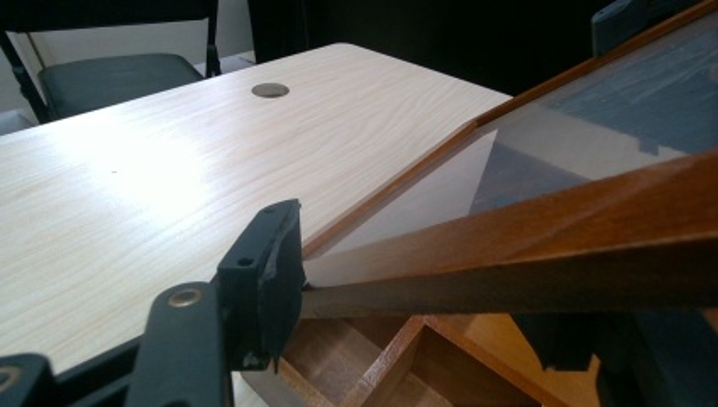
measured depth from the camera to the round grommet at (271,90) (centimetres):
49.1
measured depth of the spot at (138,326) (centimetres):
22.0
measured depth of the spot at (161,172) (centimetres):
33.7
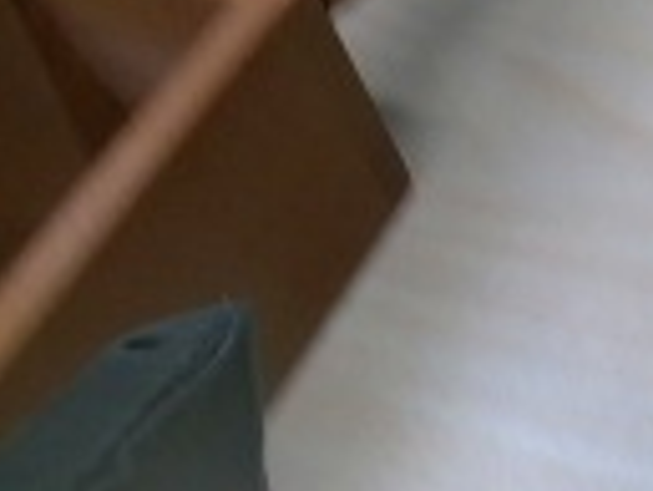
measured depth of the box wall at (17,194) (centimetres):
21.3
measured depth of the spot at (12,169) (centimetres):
21.1
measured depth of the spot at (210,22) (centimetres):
18.5
